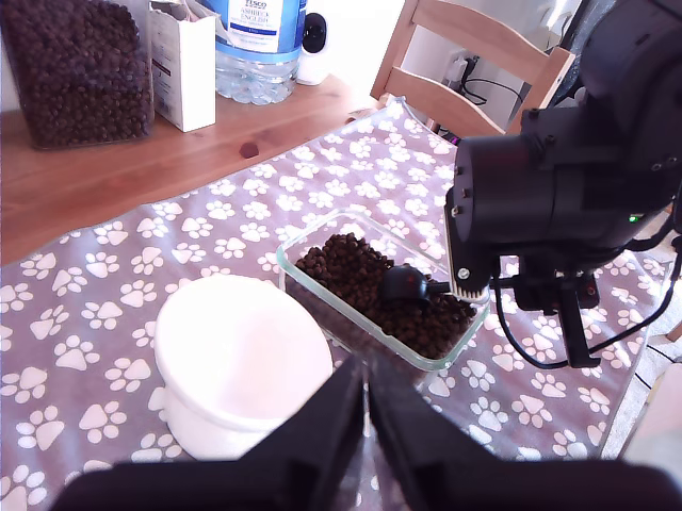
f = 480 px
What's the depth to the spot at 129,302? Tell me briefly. In this image, the depth of the spot at 129,302 is roughly 440 mm.
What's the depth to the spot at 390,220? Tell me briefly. In this image, the depth of the spot at 390,220 is roughly 606 mm.
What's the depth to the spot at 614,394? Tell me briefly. In this image, the depth of the spot at 614,394 is roughly 473 mm.
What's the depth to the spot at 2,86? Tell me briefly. In this image, the depth of the spot at 2,86 is roughly 598 mm.
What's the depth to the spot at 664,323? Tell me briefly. In this image, the depth of the spot at 664,323 is roughly 1752 mm.
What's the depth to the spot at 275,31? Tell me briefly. In this image, the depth of the spot at 275,31 is roughly 677 mm.
